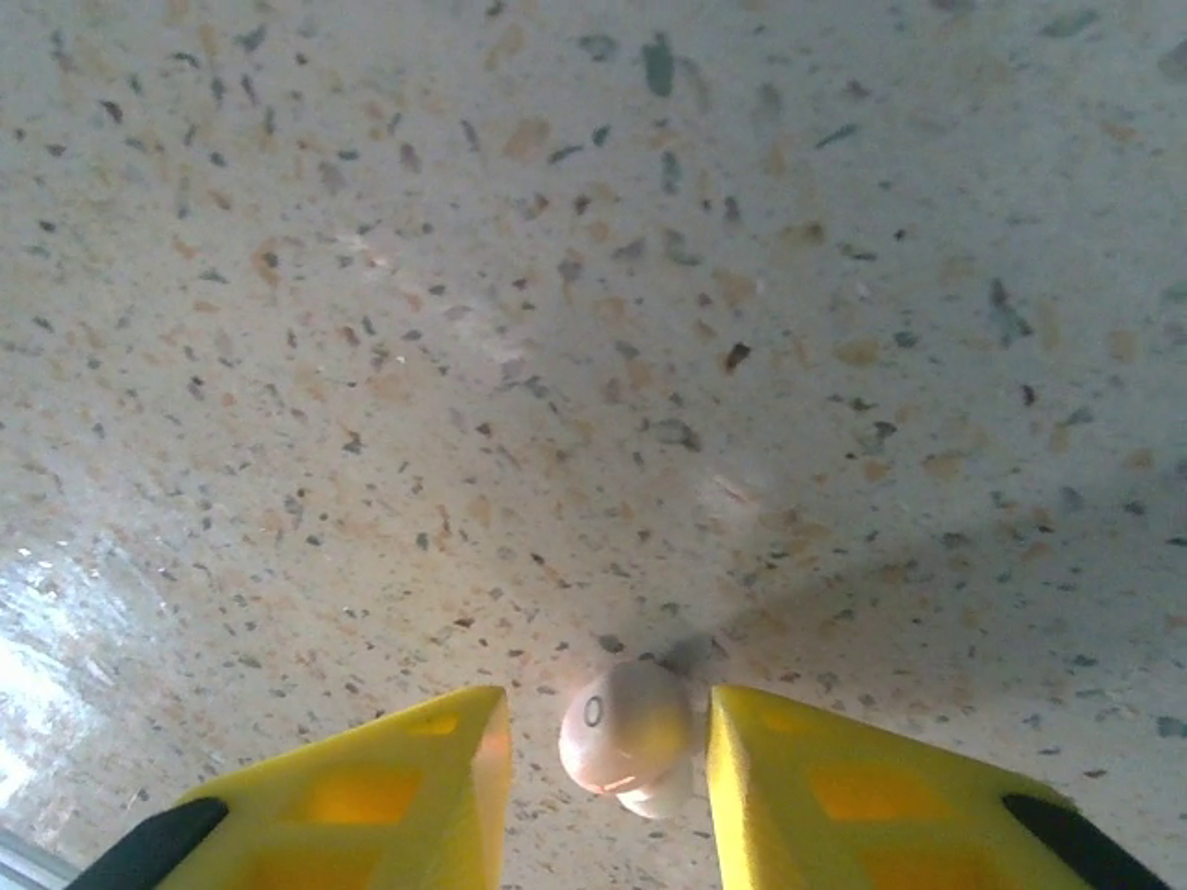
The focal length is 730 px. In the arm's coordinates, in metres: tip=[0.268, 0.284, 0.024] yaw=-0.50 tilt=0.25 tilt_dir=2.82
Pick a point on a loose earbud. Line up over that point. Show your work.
Loose earbud: pixel (629, 727)
Spot straight below the gripper: (618, 683)
Gap right in the image ≈ 0.002 m
Gap up in the image ≈ -0.004 m
Image right, in the arm's axes = (cos(yaw), sin(yaw)) = (cos(-0.50), sin(-0.50)) = (0.878, -0.479)
Image up, in the arm's axes = (-sin(yaw), cos(yaw)) = (0.479, 0.878)
Move = gap right * image right + gap up * image up = 0.002 * (0.878, -0.479) + (-0.004) * (0.479, 0.878) = (0.000, -0.004) m
Goal = tip + move = (0.268, 0.284) + (0.000, -0.004) = (0.268, 0.280) m
Length of the move = sqrt(0.000^2 + (-0.004)^2) = 0.004 m
Lined up before the move (within 0.02 m)? 0.004 < 0.02, so yes
